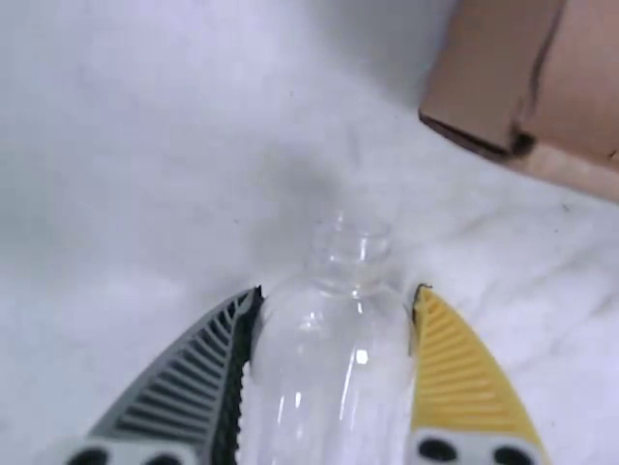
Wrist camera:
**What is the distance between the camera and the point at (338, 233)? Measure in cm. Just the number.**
12.4

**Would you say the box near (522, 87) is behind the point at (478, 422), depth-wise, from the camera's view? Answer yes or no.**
no

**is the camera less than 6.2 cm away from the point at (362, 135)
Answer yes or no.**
no

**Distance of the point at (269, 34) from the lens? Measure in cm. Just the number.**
10.7

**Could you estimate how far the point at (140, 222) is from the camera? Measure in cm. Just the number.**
12.3

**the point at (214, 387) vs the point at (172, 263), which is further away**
point at (172, 263)

